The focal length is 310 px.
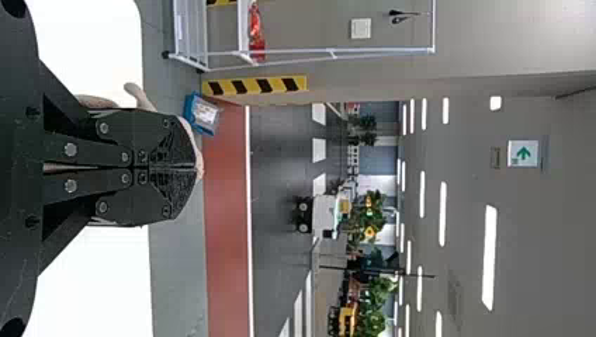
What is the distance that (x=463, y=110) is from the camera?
16.074ft

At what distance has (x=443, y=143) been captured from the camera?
20.072 ft

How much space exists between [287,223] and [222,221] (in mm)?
2269

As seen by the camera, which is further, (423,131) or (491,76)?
(423,131)

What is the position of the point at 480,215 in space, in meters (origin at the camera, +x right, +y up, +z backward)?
(2.454, -0.653, -4.081)

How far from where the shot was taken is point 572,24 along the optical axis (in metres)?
1.687

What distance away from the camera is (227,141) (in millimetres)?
2688

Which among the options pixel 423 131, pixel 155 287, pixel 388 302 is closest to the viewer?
pixel 155 287

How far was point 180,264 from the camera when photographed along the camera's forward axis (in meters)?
2.023

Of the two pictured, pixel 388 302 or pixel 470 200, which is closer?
pixel 470 200

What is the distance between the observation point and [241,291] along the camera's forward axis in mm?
3012

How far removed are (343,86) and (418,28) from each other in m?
0.565

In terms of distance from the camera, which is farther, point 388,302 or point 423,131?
point 388,302

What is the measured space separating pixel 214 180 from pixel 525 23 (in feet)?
7.601

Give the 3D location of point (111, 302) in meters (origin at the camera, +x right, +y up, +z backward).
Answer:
(-0.324, -0.236, -0.524)

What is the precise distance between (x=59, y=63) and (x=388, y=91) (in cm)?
215.6

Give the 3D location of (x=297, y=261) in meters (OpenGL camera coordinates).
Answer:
(-0.016, -1.703, -5.470)

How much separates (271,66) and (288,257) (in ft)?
11.531

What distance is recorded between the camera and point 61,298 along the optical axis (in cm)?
43.9

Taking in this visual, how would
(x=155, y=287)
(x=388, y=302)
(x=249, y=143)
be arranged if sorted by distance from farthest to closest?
(x=388, y=302), (x=249, y=143), (x=155, y=287)

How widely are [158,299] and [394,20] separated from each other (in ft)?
6.961

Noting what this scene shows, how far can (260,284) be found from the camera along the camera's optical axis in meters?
3.607

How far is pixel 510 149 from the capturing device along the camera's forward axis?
103.59 inches
